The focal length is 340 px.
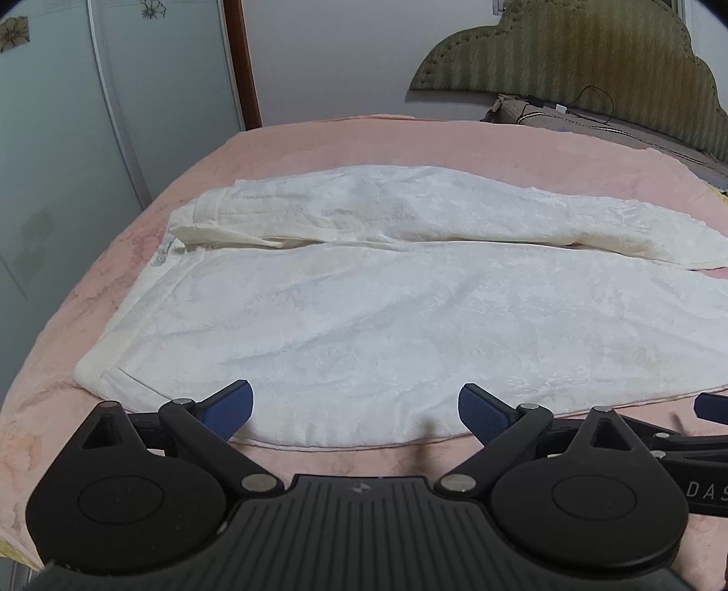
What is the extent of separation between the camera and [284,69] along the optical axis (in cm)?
121.2

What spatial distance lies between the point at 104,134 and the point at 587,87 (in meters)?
1.79

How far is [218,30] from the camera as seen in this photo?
982 millimetres

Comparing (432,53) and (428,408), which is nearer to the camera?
(428,408)

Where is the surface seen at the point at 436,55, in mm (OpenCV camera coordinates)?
(312, -1021, 1088)

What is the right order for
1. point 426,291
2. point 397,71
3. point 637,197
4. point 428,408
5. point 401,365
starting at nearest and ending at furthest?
point 428,408 → point 401,365 → point 426,291 → point 637,197 → point 397,71

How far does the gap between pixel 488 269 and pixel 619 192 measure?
30.6 centimetres

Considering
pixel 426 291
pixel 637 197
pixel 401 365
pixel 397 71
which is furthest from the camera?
pixel 397 71

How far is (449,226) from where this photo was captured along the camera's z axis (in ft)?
0.98

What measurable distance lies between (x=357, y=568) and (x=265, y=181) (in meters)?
0.38

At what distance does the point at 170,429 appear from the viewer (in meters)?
0.08

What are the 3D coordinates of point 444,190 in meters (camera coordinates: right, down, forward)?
(0.087, -0.116, 0.328)

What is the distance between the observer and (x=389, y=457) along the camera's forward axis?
0.18 meters

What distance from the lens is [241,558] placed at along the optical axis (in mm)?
39

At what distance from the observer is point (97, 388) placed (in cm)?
20.2

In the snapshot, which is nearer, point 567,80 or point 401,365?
point 401,365

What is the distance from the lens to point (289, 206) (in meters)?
0.33

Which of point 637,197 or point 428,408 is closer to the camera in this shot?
point 428,408

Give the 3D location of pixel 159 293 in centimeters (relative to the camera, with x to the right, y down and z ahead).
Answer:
(-18.8, -0.9, 27.7)

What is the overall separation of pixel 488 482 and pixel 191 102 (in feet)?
4.37

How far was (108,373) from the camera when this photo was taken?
0.21m

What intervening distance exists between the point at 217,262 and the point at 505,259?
0.27 meters

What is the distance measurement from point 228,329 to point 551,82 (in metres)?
1.56
